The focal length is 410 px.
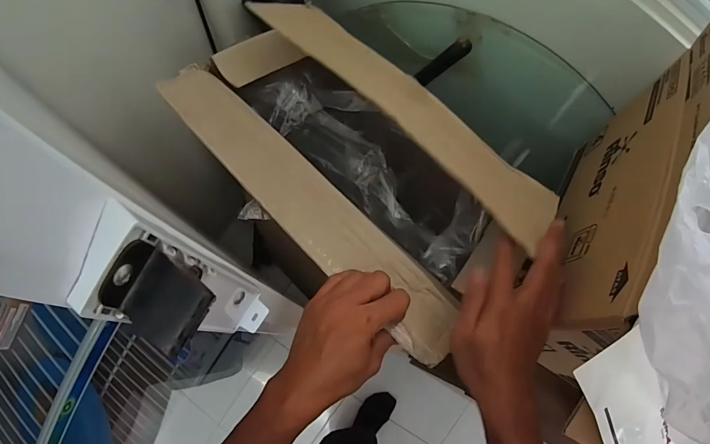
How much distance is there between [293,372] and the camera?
352 mm

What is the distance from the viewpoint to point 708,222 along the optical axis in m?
0.152

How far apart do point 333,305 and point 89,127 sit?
673 mm

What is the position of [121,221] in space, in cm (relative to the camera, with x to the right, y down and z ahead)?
(-8.0, -0.2, 12.4)

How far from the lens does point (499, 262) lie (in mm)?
383

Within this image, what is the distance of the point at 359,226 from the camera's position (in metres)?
0.453

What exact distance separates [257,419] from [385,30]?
735mm

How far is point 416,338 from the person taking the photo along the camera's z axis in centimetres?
40.9

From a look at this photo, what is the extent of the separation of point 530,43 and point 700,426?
0.656 m

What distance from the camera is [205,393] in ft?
3.865

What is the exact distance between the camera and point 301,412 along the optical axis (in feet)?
1.135

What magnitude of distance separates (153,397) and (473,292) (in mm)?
457

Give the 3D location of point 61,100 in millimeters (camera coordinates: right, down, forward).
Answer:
(-559, -251, 606)

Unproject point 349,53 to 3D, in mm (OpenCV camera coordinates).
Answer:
(-8, -213, 485)

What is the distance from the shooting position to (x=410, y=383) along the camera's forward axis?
51.84 inches

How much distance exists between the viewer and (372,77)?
45.4cm
